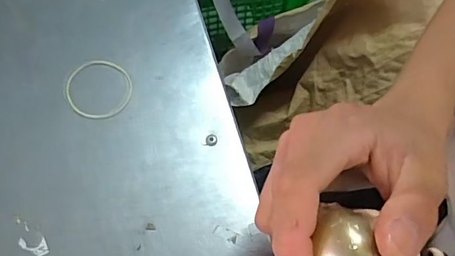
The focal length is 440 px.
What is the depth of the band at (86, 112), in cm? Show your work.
Opposite edges: (64, 90), (132, 90)
Real span ≈ 5.8 cm
Span in pixels = 132 - 64 = 68 px
Distance = focal length * real span / span in pixels = 440 * 5.8 / 68 = 37.5 cm
